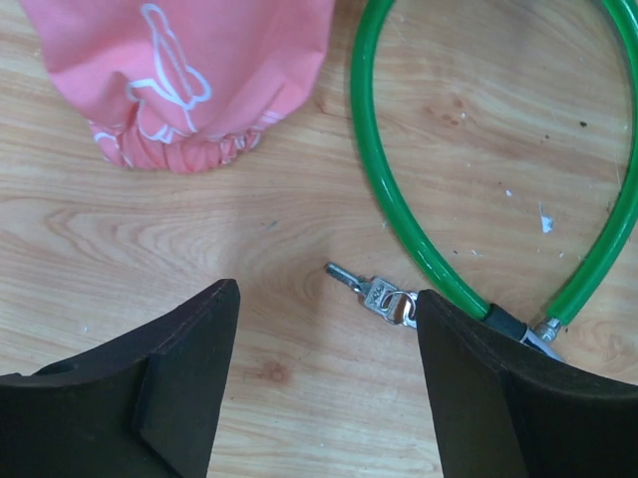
camera-to-surface at (186, 443) distance ... 0.100 m
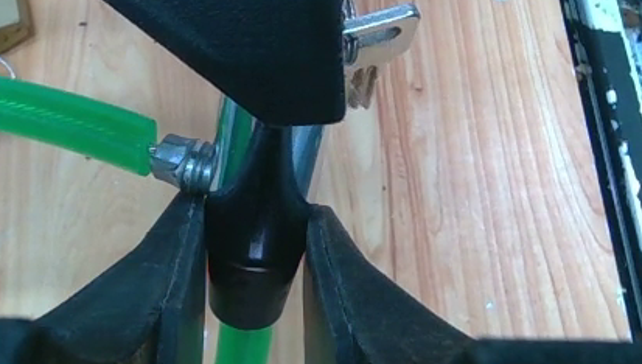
camera-to-surface at (529, 14) distance ... 0.244 m
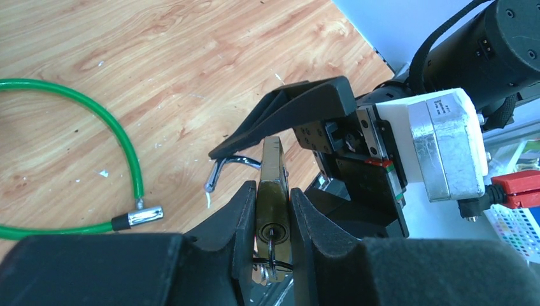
camera-to-surface at (15, 31) distance ... 0.351 m
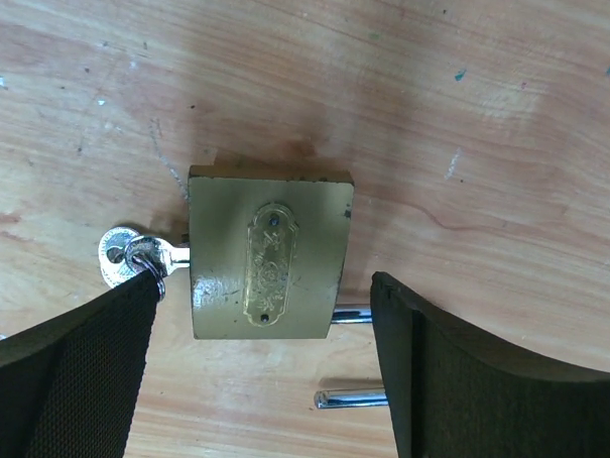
camera-to-surface at (356, 118) distance ... 0.137 m
